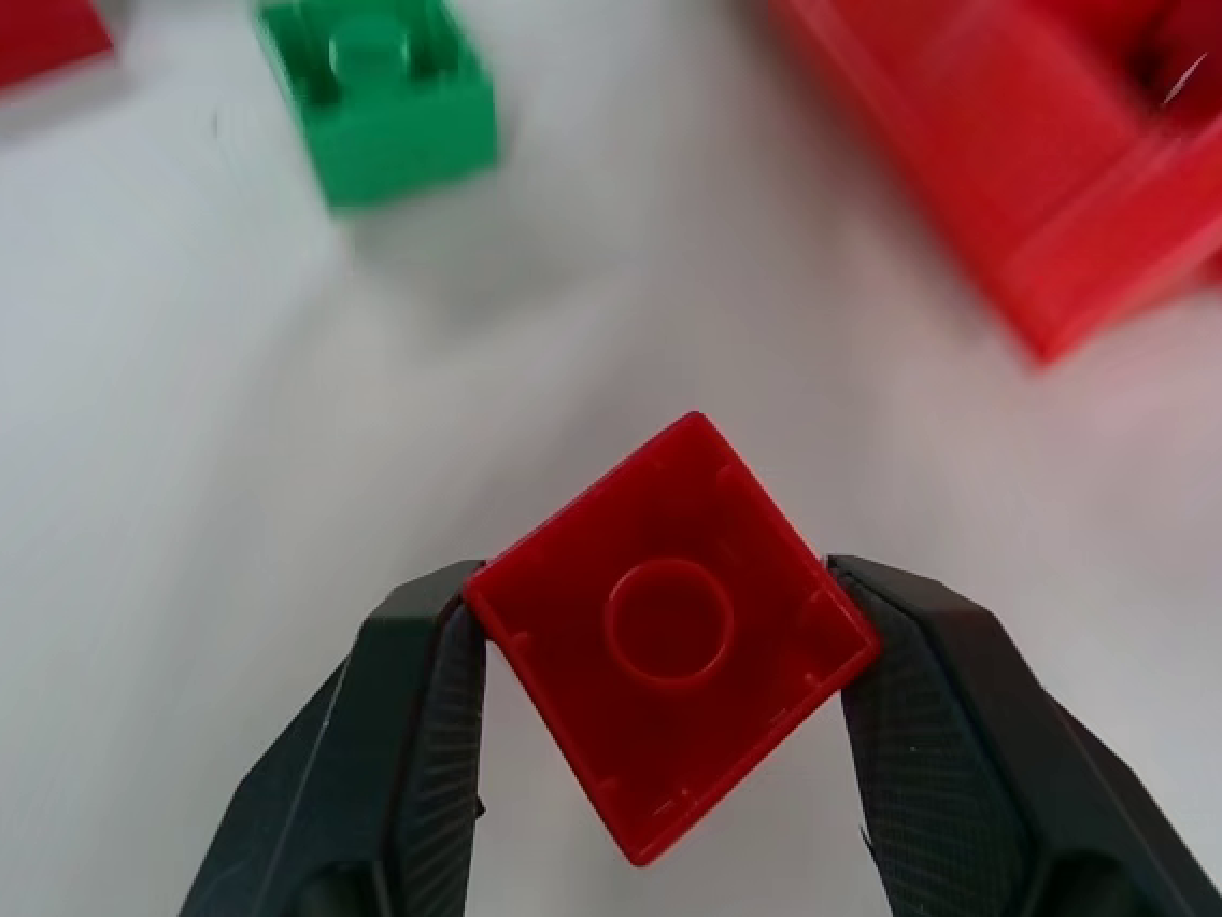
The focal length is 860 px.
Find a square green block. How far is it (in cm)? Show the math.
Location: (388, 91)
Endpoints: (295, 114), (473, 54)
Apparent size = sqrt((473 - 295)**2 + (114 - 54)**2) = 188 px
True size ~ 3.2 cm
Distance from the camera = focal length * true size / apparent size = 860 * 3.2 / 188 = 14.6 cm
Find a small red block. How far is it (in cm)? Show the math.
Location: (670, 625)
Endpoints: (571, 507), (763, 758)
Apparent size = sqrt((763 - 571)**2 + (758 - 507)**2) = 316 px
True size ~ 3.3 cm
Distance from the camera = focal length * true size / apparent size = 860 * 3.3 / 316 = 9.0 cm
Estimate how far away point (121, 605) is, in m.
0.132
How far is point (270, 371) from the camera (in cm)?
14.9
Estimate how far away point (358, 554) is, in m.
0.135
